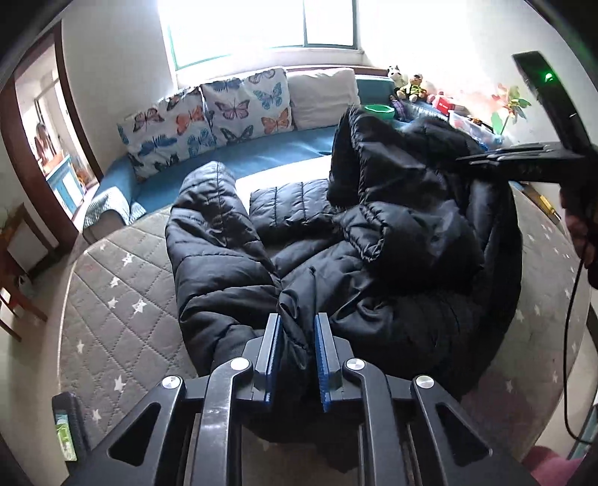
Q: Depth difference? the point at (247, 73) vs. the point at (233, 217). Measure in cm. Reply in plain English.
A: 97.3 centimetres, approximately.
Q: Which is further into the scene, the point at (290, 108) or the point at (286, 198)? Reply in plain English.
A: The point at (290, 108) is the farther one.
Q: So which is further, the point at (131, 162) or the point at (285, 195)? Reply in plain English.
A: I'd go with the point at (131, 162).
